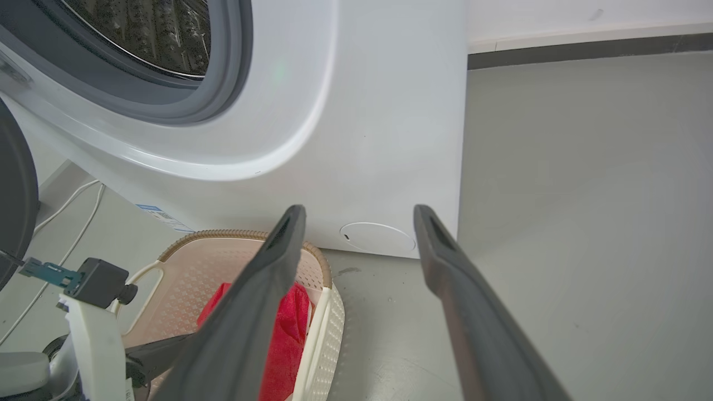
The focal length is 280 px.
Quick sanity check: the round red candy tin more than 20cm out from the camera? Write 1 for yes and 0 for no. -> I can't spot any round red candy tin.
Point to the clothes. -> (286, 335)
